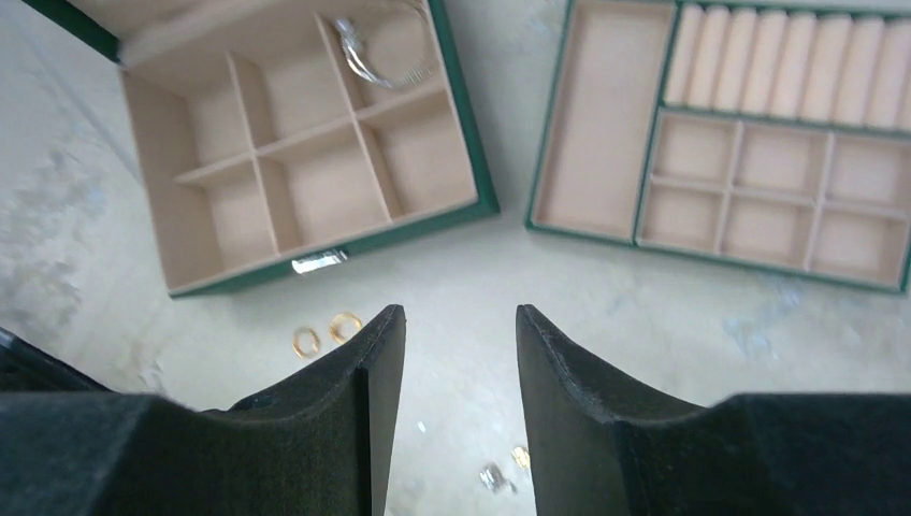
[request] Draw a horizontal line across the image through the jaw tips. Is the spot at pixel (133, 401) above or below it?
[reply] below
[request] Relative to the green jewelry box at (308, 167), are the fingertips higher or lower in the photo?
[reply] lower
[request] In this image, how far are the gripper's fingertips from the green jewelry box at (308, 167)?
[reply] 25.1 centimeters
